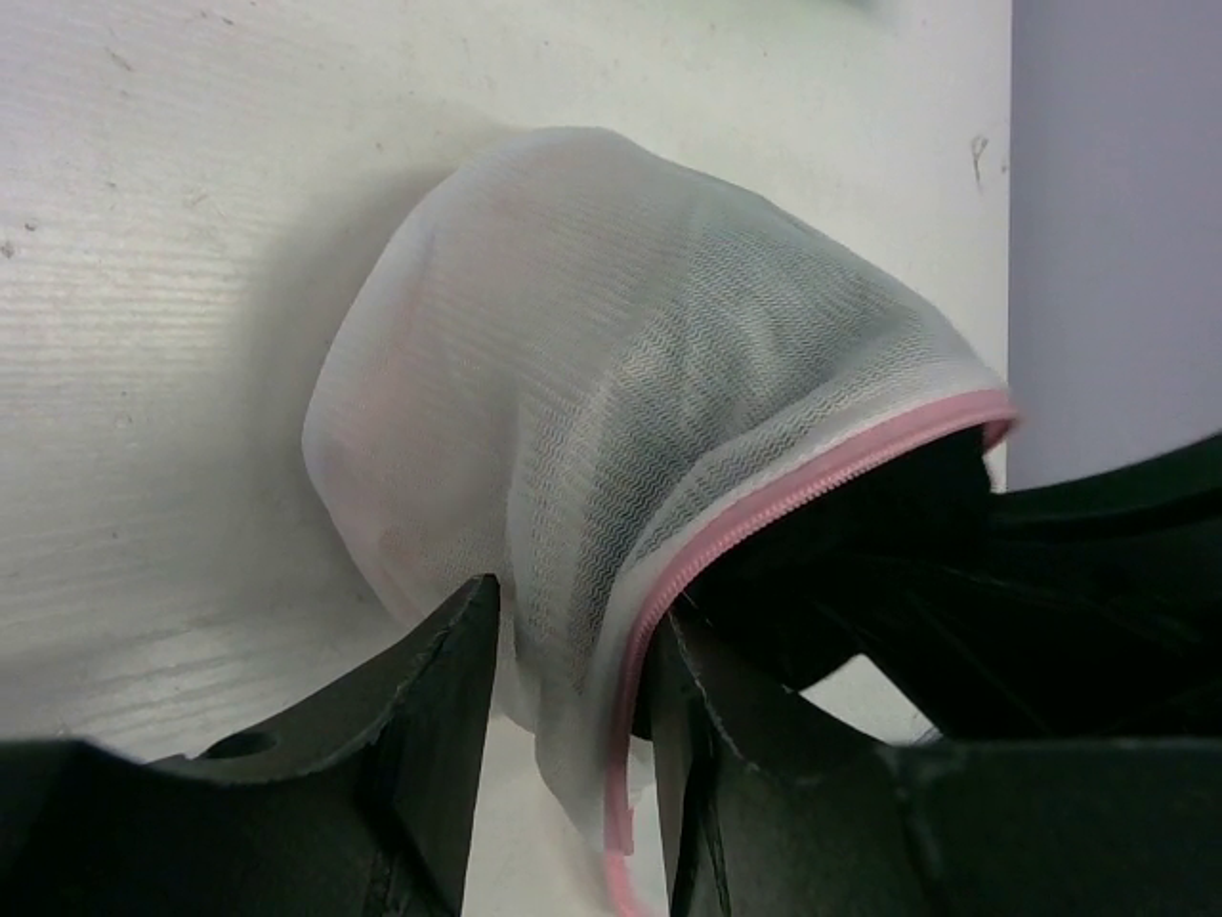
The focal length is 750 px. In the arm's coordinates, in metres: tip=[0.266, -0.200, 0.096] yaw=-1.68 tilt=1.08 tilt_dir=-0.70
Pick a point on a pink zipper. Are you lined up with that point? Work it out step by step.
Pink zipper: pixel (902, 434)
Going straight down, the gripper lands at: (359, 544)
Offset right in the image ≈ 0.018 m
Offset up in the image ≈ 0.030 m
Image right, in the arm's axes = (cos(yaw), sin(yaw)) = (cos(-1.68), sin(-1.68)) = (-0.109, -0.994)
Image up, in the arm's axes = (-sin(yaw), cos(yaw)) = (0.994, -0.109)
Move = offset right × image right + offset up × image up = 0.018 × (-0.109, -0.994) + 0.030 × (0.994, -0.109) = (0.028, -0.021) m
Goal = tip + move = (0.266, -0.200) + (0.028, -0.021) = (0.294, -0.221) m
Length of the move = √(0.028² + (-0.021)²) = 0.035 m
Lined up (within 0.02 m)? 0.035 ≥ 0.02, so no
